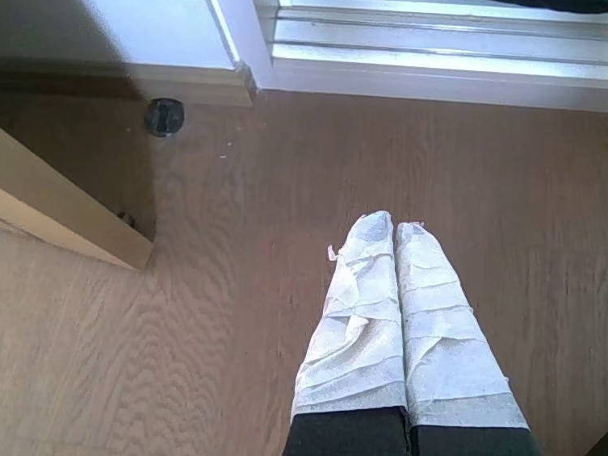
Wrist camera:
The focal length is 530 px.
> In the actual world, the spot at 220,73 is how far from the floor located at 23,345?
480 mm
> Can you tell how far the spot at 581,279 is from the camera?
701 mm
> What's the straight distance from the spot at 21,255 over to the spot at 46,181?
349 mm
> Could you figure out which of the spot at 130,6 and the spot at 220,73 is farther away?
the spot at 220,73
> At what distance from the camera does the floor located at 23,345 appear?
759 mm
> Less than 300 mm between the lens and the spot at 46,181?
no
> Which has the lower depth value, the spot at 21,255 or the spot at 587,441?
the spot at 587,441
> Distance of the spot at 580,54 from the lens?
729 mm
